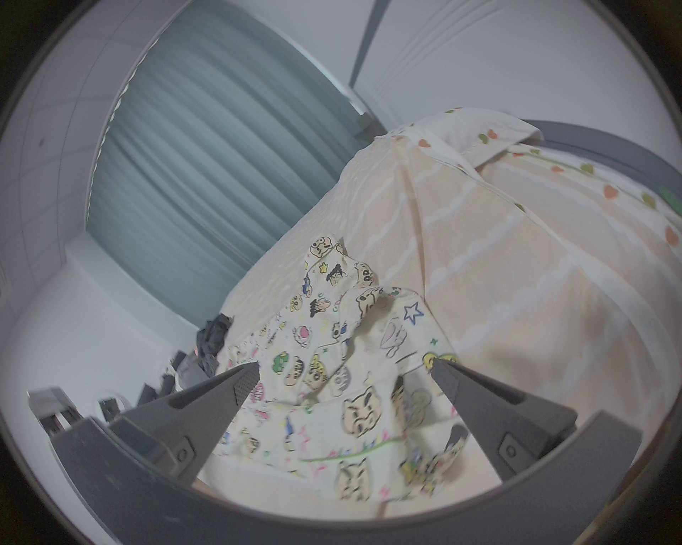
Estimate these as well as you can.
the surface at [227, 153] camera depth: 1238 mm
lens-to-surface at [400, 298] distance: 218 mm
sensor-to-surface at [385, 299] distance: 228 mm
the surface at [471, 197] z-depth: 199 mm
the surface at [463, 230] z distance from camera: 199 mm
